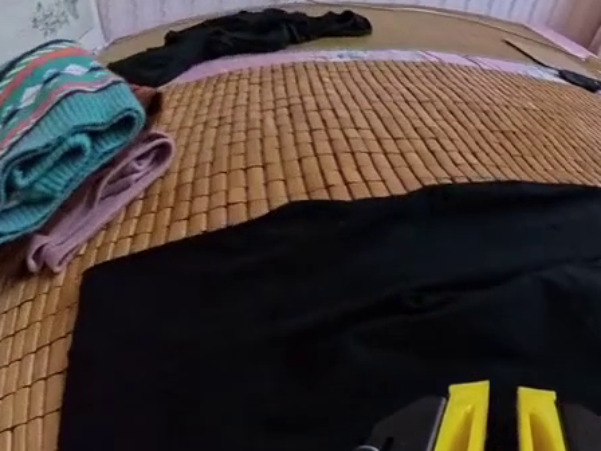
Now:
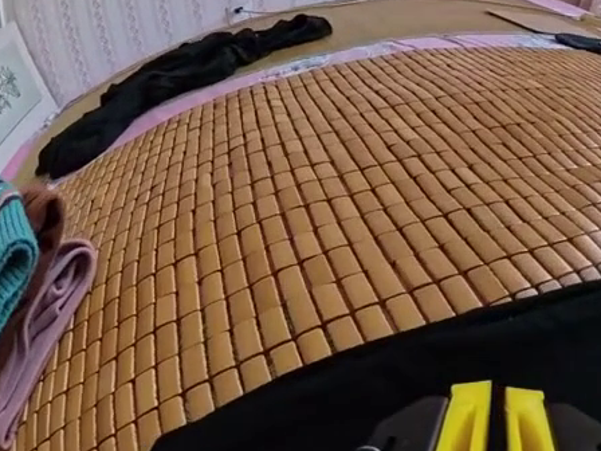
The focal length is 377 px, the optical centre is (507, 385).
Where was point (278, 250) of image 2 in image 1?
[330, 174]
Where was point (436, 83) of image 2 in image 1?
[455, 91]
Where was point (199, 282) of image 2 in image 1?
[265, 184]
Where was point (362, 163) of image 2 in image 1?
[395, 134]
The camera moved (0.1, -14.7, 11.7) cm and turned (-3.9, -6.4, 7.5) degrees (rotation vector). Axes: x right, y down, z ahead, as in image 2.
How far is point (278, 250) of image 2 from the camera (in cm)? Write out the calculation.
Match in image 1: (330, 174)
Lens distortion: too large to triangulate
Estimated depth ≈ 31.9 cm
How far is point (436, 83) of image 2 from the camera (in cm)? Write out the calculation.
Match in image 1: (455, 91)
Lens distortion: too large to triangulate
Estimated depth ≈ 54.8 cm
